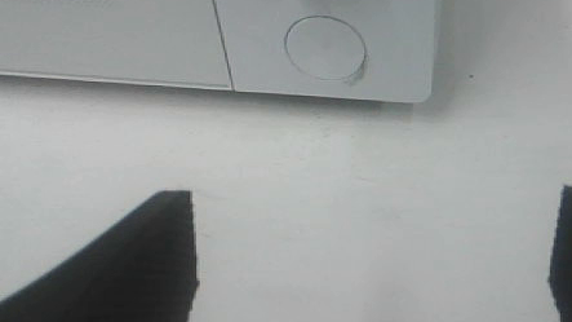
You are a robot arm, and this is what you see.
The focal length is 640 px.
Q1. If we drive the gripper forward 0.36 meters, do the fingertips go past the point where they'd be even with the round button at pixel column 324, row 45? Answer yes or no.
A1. yes

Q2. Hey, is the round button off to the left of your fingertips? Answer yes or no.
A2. yes

